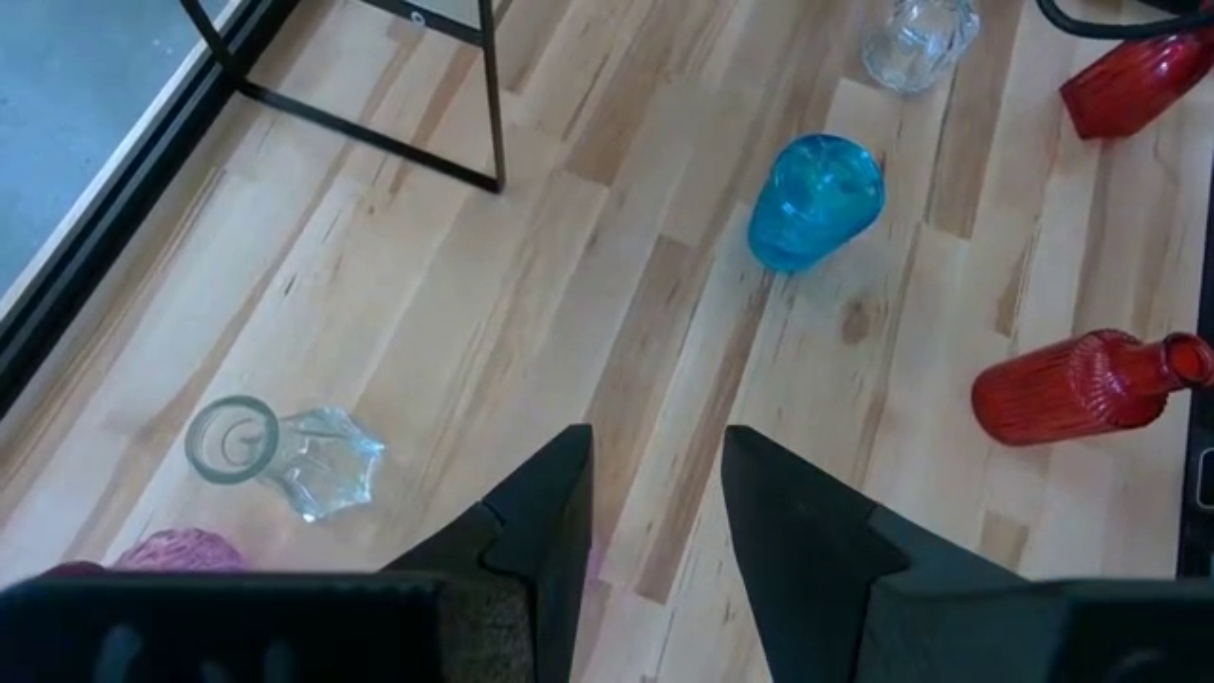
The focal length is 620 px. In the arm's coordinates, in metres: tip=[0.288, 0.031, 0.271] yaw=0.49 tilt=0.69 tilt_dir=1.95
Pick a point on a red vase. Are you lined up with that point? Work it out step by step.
Red vase: at (1085, 387)
Going straight down, the gripper lands at: (589, 529)
Error right in the image ≈ 0.274 m
Error up in the image ≈ 0.070 m
Image right, in the arm's axes = (cos(yaw), sin(yaw)) = (cos(0.49), sin(0.49)) = (0.882, 0.471)
Image up, in the arm's axes = (-sin(yaw), cos(yaw)) = (-0.471, 0.882)
Move = error right · image right + error up · image up = 0.274 · (0.882, 0.471) + 0.070 · (-0.471, 0.882) = (0.209, 0.191) m
Goal = tip + move = (0.288, 0.031) + (0.209, 0.191) = (0.497, 0.222) m
Length of the move = √(0.209² + 0.191²) = 0.283 m
Lined up (within 0.02 m)? 0.283 ≥ 0.02, so no
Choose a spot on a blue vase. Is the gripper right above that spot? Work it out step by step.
Blue vase: at (820, 202)
Going straight down, the gripper lands at: (589, 529)
Error right in the image ≈ 0.132 m
Error up in the image ≈ 0.181 m
Image right, in the arm's axes = (cos(yaw), sin(yaw)) = (cos(0.49), sin(0.49)) = (0.882, 0.471)
Image up, in the arm's axes = (-sin(yaw), cos(yaw)) = (-0.471, 0.882)
Move = error right · image right + error up · image up = 0.132 · (0.882, 0.471) + 0.181 · (-0.471, 0.882) = (0.031, 0.222) m
Goal = tip + move = (0.288, 0.031) + (0.031, 0.222) = (0.319, 0.253) m
Length of the move = √(0.031² + 0.222²) = 0.224 m
Lined up (within 0.02 m)? 0.224 ≥ 0.02, so no
